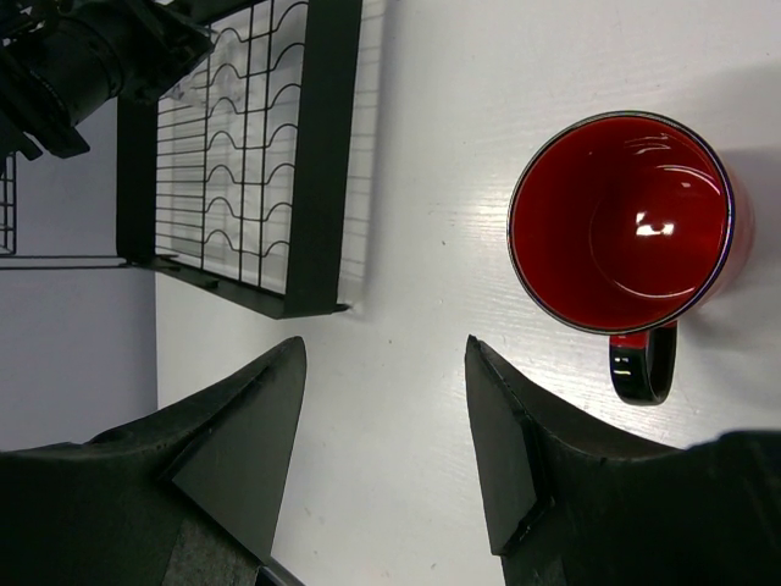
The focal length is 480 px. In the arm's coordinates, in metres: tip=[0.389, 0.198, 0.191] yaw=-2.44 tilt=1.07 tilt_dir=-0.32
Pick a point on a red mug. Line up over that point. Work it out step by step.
Red mug: at (630, 228)
Where the gripper would land: (603, 315)
Error right in the picture ≈ 0.018 m
Error up in the picture ≈ 0.048 m
Picture right, in the arm's axes = (cos(yaw), sin(yaw)) = (cos(-2.44), sin(-2.44)) = (-0.764, -0.645)
Picture up, in the arm's axes = (-sin(yaw), cos(yaw)) = (0.645, -0.764)
Move = error right · picture right + error up · picture up = 0.018 · (-0.764, -0.645) + 0.048 · (0.645, -0.764) = (0.017, -0.048) m
Goal = tip + move = (0.389, 0.198) + (0.017, -0.048) = (0.406, 0.150) m
Distance to move = √(0.017² + (-0.048)²) = 0.051 m
Already lined up (within 0.02 m)? 0.051 ≥ 0.02, so no
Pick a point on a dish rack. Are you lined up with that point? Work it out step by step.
Dish rack: at (232, 167)
Where the gripper would land: (603, 315)
Error right in the picture ≈ -0.376 m
Error up in the picture ≈ 0.139 m
Picture right, in the arm's axes = (cos(yaw), sin(yaw)) = (cos(-2.44), sin(-2.44)) = (-0.764, -0.645)
Picture up, in the arm's axes = (-sin(yaw), cos(yaw)) = (0.645, -0.764)
Move = error right · picture right + error up · picture up = -0.376 · (-0.764, -0.645) + 0.139 · (0.645, -0.764) = (0.377, 0.136) m
Goal = tip + move = (0.389, 0.198) + (0.377, 0.136) = (0.766, 0.334) m
Distance to move = √(0.377² + 0.136²) = 0.401 m
Lined up (within 0.02 m)? 0.401 ≥ 0.02, so no
